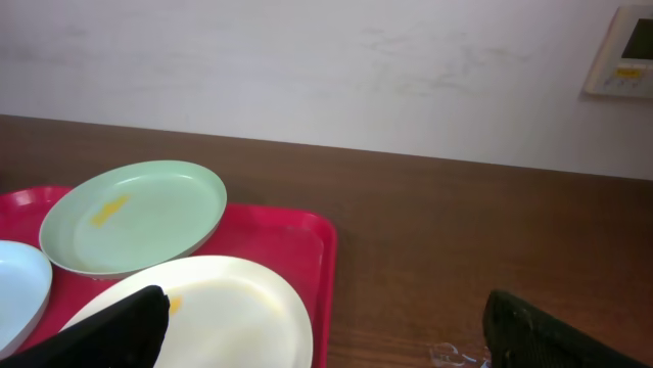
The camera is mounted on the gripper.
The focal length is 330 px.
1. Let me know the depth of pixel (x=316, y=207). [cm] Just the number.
45.2
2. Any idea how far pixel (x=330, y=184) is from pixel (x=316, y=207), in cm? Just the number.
6.8
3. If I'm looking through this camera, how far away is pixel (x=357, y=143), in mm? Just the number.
630
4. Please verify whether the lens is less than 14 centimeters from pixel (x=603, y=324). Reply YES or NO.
NO
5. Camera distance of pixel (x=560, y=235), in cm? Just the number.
42.9
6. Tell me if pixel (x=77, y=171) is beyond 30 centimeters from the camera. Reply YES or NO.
YES
